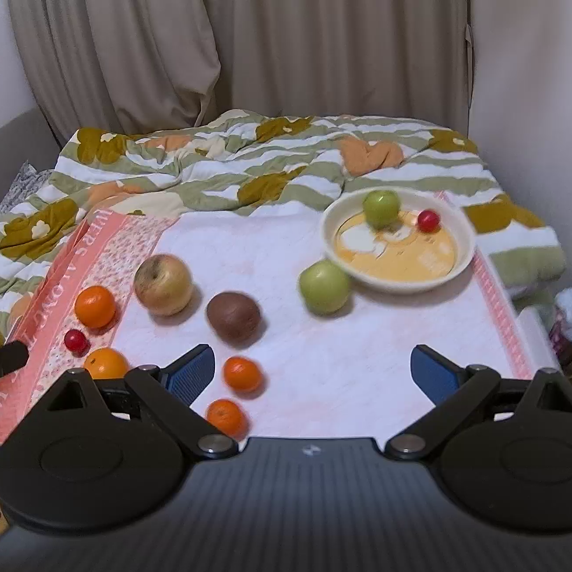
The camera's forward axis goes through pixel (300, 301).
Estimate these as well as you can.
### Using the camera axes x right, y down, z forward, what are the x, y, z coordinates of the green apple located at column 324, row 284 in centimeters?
[1.5, 1.5, 33.5]

